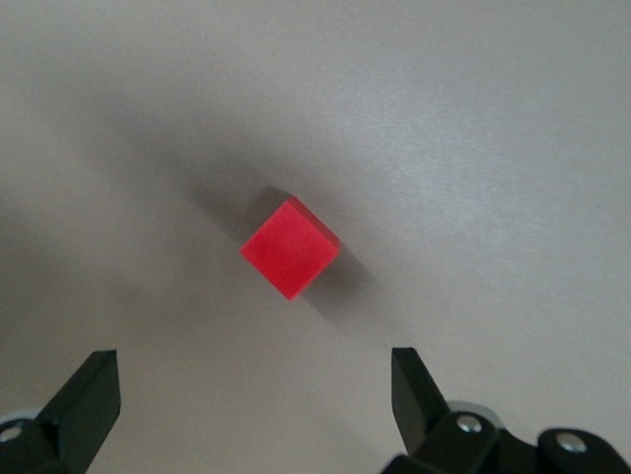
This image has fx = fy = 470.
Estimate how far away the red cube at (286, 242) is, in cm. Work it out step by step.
Actual size: about 3.6 cm
Opposite edges: (266, 222), (318, 274)
Size in pixels = sqrt((318 - 266)^2 + (274 - 222)^2) = 74 px
Depth = focal length * actual size / size in pixels = 470 * 3.6 / 74 = 22.9 cm
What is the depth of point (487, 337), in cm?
24.8
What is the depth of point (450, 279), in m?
0.249
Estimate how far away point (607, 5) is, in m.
0.229
